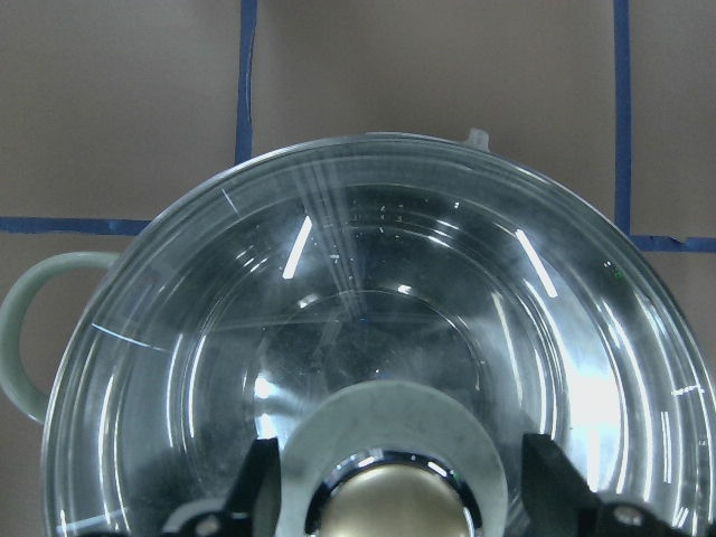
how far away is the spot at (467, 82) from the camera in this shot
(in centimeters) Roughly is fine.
33 cm

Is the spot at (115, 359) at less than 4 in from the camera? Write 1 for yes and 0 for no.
0

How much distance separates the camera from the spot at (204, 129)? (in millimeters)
329 mm

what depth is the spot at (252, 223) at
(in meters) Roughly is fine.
0.21 m

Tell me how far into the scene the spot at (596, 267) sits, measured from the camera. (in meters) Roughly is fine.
0.20 m

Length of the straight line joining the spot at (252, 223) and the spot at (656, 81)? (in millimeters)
284 mm

